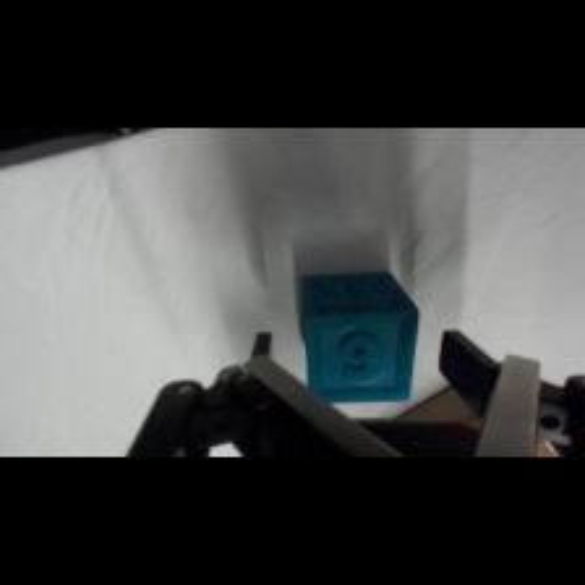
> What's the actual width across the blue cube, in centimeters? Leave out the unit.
5.5
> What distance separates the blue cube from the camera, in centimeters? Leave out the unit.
15.9
